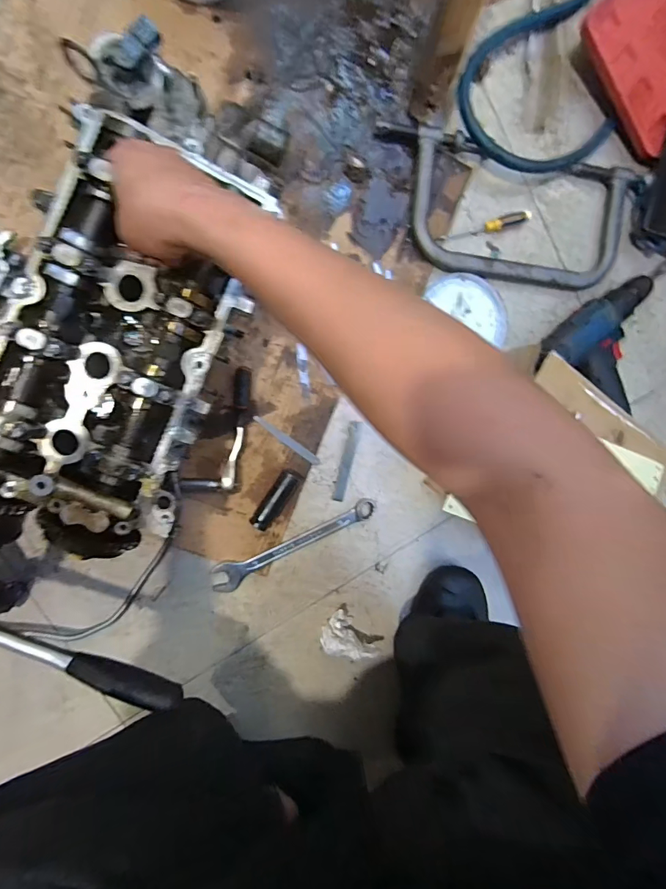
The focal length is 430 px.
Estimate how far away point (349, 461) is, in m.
0.56
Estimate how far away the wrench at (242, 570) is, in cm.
54.8
